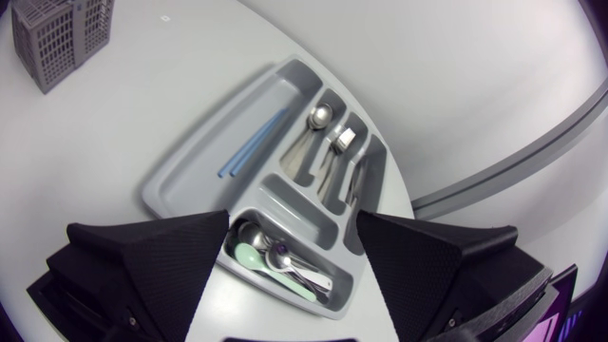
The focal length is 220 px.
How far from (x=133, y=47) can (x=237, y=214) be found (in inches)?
12.28

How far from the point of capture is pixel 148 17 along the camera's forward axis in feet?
0.907

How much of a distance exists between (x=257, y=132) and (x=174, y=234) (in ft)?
0.872

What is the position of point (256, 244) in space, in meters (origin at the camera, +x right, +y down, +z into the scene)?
(-0.044, 0.094, 0.225)

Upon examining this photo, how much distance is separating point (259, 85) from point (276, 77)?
0.356ft

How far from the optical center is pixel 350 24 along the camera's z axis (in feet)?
1.539

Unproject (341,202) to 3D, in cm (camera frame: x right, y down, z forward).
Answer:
(6.9, 6.4, 31.3)

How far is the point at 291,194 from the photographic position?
26.6 centimetres

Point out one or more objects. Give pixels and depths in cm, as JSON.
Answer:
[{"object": "pale green spoon", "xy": [251, 256], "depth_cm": 21.0}, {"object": "metal spoon", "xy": [318, 116], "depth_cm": 39.8}]

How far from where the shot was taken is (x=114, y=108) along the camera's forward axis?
19.6 cm

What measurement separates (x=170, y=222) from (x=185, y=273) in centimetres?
2.1

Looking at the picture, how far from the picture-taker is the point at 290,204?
0.913ft

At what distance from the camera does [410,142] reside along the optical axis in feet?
2.176

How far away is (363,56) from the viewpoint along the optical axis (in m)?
0.524

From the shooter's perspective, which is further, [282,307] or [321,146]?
[321,146]

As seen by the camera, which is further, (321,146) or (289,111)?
(289,111)

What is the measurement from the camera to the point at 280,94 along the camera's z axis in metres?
0.391

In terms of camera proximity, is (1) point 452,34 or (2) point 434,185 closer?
(1) point 452,34
